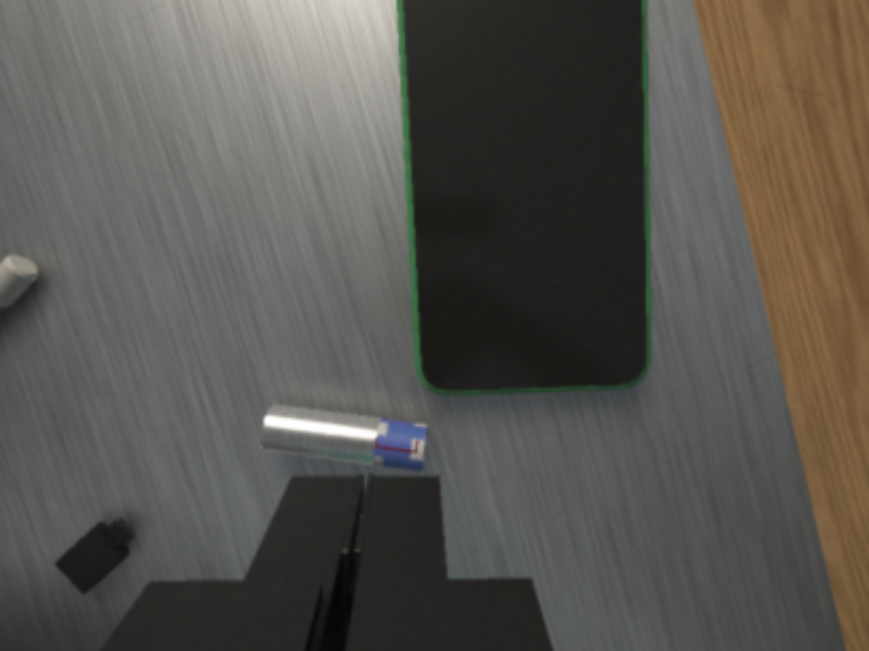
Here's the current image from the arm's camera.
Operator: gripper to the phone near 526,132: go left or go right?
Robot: Should be right.
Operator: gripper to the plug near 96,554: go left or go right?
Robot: Should be left.
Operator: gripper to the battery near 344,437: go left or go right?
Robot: Should be left.
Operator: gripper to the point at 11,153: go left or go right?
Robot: Should be left.
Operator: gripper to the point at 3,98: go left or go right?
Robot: Should be left.
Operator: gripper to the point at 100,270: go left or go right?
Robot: Should be left.
